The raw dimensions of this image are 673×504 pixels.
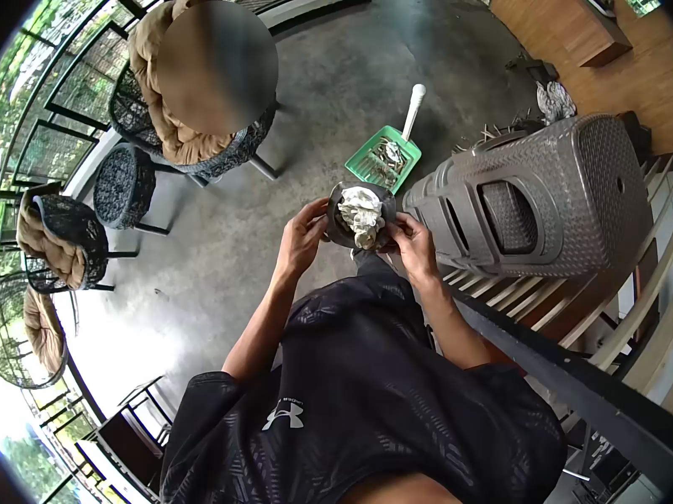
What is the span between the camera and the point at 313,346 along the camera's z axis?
31.4cm

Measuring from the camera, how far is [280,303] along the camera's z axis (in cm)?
36.1

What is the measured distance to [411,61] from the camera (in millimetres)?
1238

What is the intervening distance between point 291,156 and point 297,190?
228 mm

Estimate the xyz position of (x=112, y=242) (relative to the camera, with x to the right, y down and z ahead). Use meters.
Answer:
(-1.695, -0.078, 1.416)

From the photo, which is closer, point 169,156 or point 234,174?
point 169,156

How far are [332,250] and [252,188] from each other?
0.637 m

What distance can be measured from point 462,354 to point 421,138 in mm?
1177

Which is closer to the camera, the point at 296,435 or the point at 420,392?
the point at 296,435

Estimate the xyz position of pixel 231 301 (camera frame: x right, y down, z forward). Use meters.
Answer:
(-0.619, 0.286, 1.416)

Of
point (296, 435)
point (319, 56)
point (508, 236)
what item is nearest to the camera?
point (296, 435)

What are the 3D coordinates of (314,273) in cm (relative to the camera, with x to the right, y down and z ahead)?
(-12.0, 11.8, 139.8)

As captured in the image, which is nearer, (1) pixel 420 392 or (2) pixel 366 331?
(1) pixel 420 392

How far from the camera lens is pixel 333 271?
1.375 meters

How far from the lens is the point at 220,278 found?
1.423 metres

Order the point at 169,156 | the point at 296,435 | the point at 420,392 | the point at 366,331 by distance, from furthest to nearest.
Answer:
the point at 169,156 → the point at 366,331 → the point at 420,392 → the point at 296,435

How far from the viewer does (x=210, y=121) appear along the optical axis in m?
0.853

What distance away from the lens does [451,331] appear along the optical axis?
0.364m

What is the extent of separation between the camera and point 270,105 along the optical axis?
88.4cm

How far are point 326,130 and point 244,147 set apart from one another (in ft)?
1.819

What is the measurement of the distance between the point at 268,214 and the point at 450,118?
115.5cm

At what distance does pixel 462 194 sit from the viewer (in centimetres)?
58.3

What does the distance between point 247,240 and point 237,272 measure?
0.631 feet
